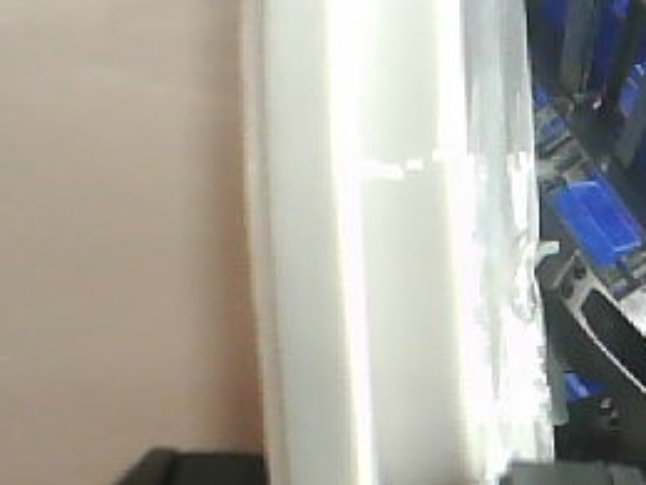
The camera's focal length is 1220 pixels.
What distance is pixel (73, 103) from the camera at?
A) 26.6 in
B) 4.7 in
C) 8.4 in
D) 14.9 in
B

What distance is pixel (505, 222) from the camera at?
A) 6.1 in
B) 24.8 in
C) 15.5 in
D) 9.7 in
A

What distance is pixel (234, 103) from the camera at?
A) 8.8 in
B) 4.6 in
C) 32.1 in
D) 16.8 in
B

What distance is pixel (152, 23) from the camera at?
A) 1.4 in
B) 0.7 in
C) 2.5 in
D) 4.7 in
D

